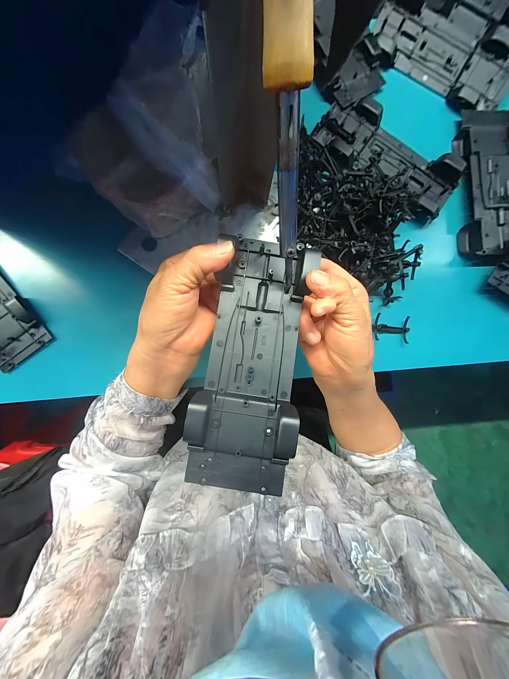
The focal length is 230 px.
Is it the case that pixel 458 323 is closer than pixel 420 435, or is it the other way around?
pixel 458 323

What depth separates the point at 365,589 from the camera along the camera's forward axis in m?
0.18

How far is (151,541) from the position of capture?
0.635 ft

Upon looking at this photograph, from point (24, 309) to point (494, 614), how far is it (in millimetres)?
506

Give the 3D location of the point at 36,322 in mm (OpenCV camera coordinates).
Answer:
(-263, -21, 281)

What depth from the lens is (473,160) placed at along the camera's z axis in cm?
30.0

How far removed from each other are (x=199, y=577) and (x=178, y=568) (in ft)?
0.06

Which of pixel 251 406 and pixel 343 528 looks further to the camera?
pixel 343 528

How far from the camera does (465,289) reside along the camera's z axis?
1.068ft

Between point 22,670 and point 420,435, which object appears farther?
point 420,435

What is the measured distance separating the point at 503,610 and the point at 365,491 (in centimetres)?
10.7

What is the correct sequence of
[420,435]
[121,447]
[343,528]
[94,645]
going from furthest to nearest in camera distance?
[420,435] > [121,447] > [343,528] > [94,645]

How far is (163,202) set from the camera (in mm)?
242

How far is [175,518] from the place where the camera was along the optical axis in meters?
0.23

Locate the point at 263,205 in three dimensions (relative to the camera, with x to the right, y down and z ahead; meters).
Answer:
(0.011, -0.171, 0.298)

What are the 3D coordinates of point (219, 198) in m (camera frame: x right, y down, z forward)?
(-0.042, -0.168, 0.276)

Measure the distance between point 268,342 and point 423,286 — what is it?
11.99 inches

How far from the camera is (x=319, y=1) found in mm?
290

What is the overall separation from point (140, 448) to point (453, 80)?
2.019ft

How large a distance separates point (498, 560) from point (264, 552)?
5.368ft

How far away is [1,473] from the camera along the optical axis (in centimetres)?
45.5

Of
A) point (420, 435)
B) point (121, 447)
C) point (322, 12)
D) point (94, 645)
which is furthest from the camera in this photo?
point (420, 435)

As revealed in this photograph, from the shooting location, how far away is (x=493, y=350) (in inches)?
12.92
